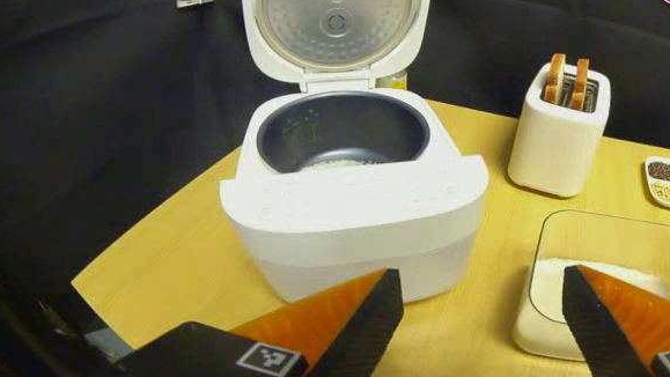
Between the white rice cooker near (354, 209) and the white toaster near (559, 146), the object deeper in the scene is the white toaster.
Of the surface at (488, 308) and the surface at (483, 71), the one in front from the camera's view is the surface at (488, 308).
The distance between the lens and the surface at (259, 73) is 96.6 centimeters.
